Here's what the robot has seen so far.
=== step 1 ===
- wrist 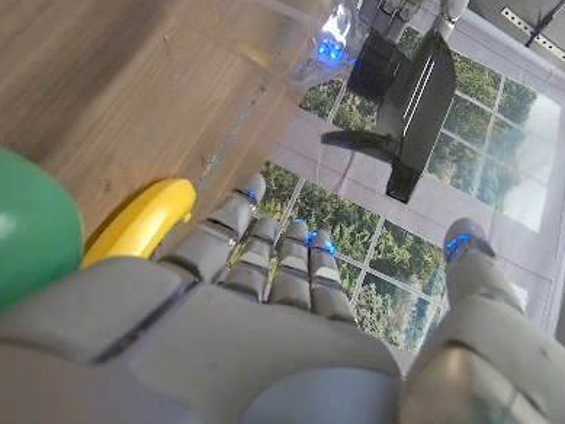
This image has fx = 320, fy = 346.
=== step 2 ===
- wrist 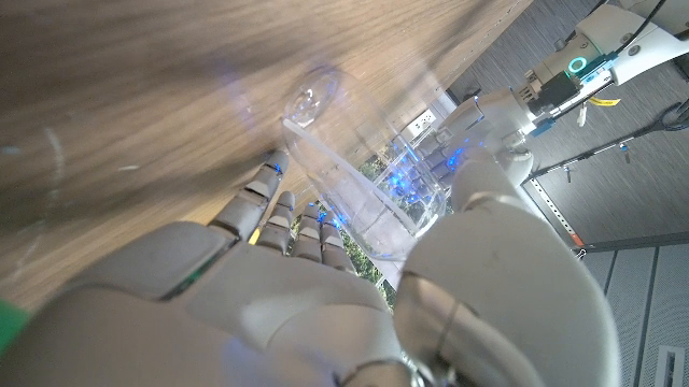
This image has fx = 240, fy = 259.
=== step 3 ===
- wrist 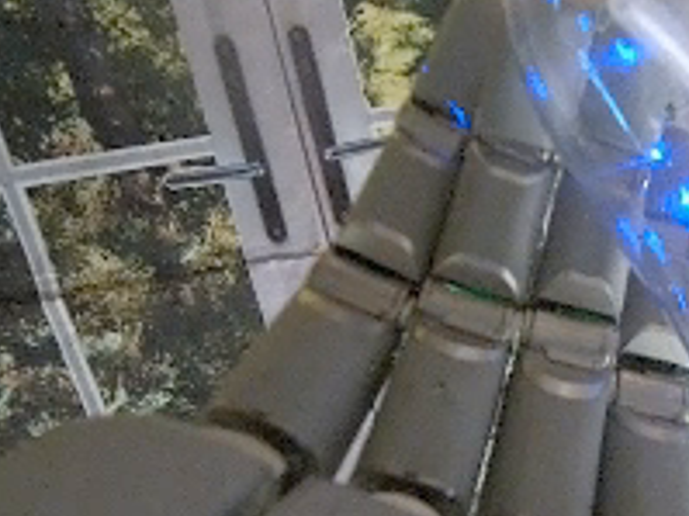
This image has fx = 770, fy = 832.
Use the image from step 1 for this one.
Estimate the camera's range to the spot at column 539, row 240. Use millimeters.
About 693mm.
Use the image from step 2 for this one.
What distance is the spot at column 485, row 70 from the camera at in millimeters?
About 1636mm.
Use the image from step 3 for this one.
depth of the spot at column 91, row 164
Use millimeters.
About 595mm.
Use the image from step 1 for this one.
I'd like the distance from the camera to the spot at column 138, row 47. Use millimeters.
About 221mm.
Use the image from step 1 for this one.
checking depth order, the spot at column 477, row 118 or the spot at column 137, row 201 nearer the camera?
The spot at column 137, row 201.
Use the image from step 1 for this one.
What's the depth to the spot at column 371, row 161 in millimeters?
About 736mm.
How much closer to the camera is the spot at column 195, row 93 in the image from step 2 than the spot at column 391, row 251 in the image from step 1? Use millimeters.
590mm.
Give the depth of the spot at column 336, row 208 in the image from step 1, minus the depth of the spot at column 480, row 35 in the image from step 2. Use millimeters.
293mm.
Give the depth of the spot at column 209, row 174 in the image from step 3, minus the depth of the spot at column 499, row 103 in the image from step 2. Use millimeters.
296mm.
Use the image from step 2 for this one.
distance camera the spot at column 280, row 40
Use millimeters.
About 97mm.
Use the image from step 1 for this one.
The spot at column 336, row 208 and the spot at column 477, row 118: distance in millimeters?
About 459mm.
